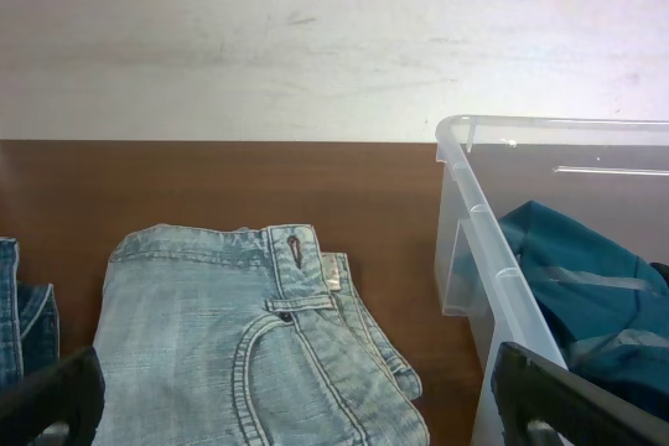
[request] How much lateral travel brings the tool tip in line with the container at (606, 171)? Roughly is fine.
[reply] Right: 24 centimetres
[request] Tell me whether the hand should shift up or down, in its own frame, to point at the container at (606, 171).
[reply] Down
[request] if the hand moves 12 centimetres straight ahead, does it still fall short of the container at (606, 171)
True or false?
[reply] True
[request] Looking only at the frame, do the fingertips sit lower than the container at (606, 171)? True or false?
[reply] True
